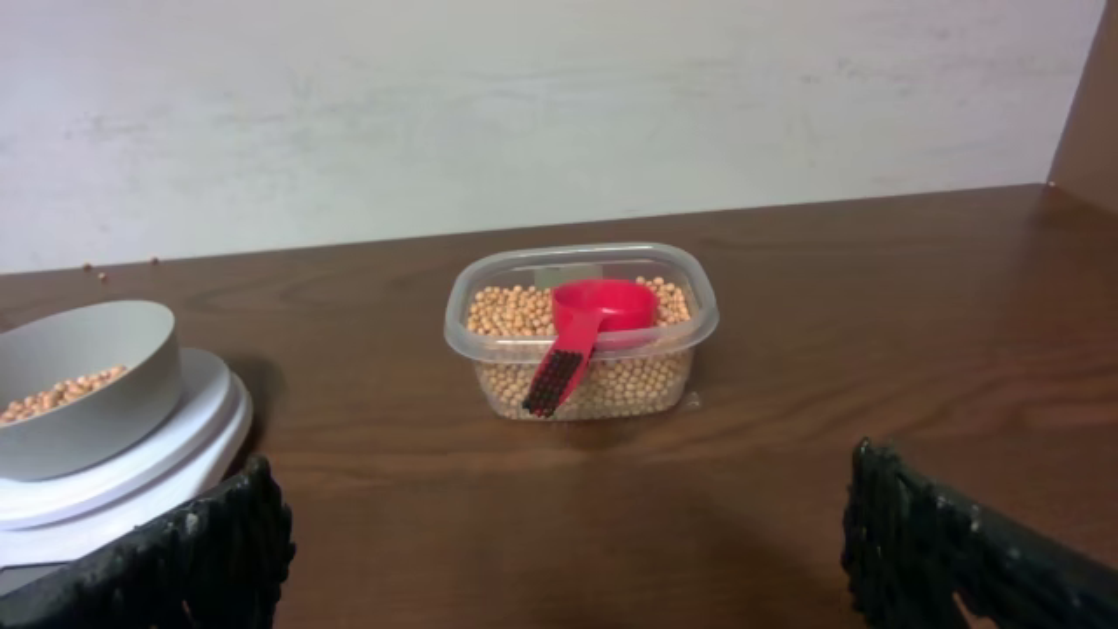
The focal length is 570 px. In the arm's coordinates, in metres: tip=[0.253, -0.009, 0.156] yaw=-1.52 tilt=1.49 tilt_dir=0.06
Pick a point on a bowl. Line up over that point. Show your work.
Bowl: at (88, 339)
Spot straight below the gripper: below the image
Offset right in the image ≈ -0.300 m
Offset up in the image ≈ 0.228 m
Image right, in the arm's axes = (cos(yaw), sin(yaw)) = (cos(-1.52), sin(-1.52)) = (0.051, -0.999)
Image up, in the arm's axes = (-sin(yaw), cos(yaw)) = (0.999, 0.051)
Move = offset right · image right + offset up · image up = -0.300 · (0.051, -0.999) + 0.228 · (0.999, 0.051) = (0.212, 0.311) m
Goal = tip + move = (0.253, -0.009) + (0.212, 0.311) = (0.465, 0.302) m
Distance to move = √(0.212² + 0.311²) = 0.376 m
Lined up already (within 0.02 m)? 0.376 ≥ 0.02, so no
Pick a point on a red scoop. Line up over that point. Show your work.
Red scoop: at (612, 297)
Spot straight below the gripper: below the image
Offset right in the image ≈ 0.027 m
Offset up in the image ≈ 0.247 m
Image right, in the arm's axes = (cos(yaw), sin(yaw)) = (cos(-1.52), sin(-1.52)) = (0.051, -0.999)
Image up, in the arm's axes = (-sin(yaw), cos(yaw)) = (0.999, 0.051)
Move = offset right · image right + offset up · image up = 0.027 · (0.051, -0.999) + 0.247 · (0.999, 0.051) = (0.248, -0.014) m
Goal = tip + move = (0.253, -0.009) + (0.248, -0.014) = (0.501, -0.023) m
Distance to move = √(0.248² + (-0.014)²) = 0.248 m
Lined up already (within 0.02 m)? 0.248 ≥ 0.02, so no
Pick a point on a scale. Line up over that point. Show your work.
Scale: at (72, 512)
Spot straight below the gripper: below the image
Offset right in the image ≈ -0.251 m
Offset up in the image ≈ 0.126 m
Image right, in the arm's axes = (cos(yaw), sin(yaw)) = (cos(-1.52), sin(-1.52)) = (0.051, -0.999)
Image up, in the arm's axes = (-sin(yaw), cos(yaw)) = (0.999, 0.051)
Move = offset right · image right + offset up · image up = -0.251 · (0.051, -0.999) + 0.126 · (0.999, 0.051) = (0.113, 0.257) m
Goal = tip + move = (0.253, -0.009) + (0.113, 0.257) = (0.366, 0.248) m
Distance to move = √(0.113² + 0.257²) = 0.281 m
Lined up already (within 0.02 m)? 0.281 ≥ 0.02, so no
